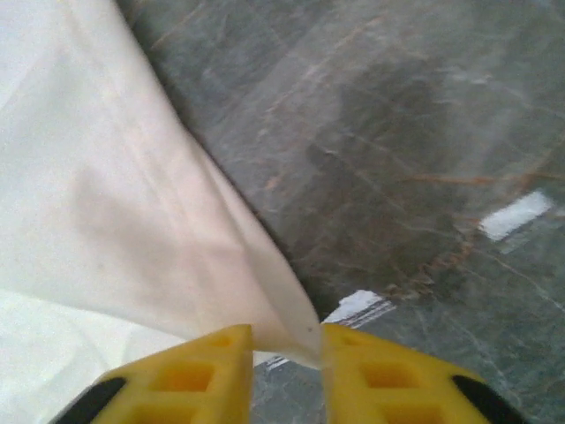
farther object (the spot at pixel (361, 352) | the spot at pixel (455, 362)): The spot at pixel (455, 362).
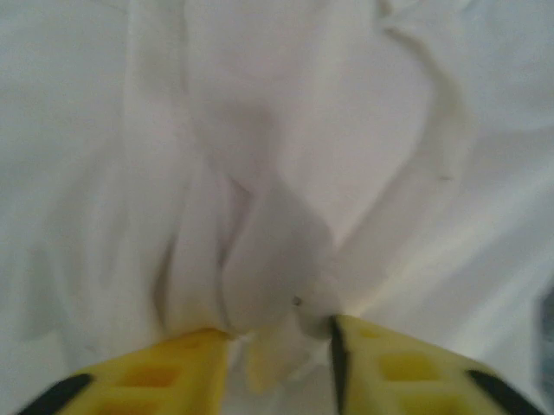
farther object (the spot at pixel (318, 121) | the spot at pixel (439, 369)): The spot at pixel (318, 121).
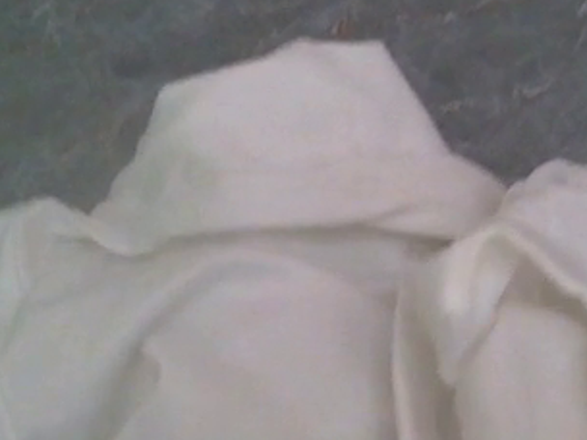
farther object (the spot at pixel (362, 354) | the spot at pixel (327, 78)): The spot at pixel (327, 78).
